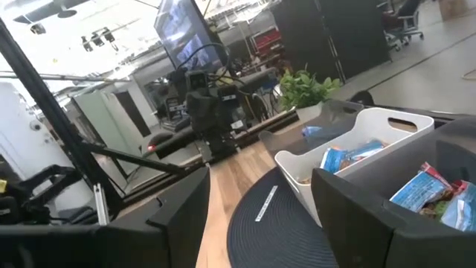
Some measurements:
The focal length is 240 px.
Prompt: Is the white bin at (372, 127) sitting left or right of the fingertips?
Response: right

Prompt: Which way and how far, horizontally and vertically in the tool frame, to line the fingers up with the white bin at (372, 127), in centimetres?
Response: right: 22.2, down: 7.9

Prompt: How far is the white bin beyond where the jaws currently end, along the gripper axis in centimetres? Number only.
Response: 30.3

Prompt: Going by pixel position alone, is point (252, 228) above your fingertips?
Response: no

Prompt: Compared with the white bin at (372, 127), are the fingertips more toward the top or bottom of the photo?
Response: bottom

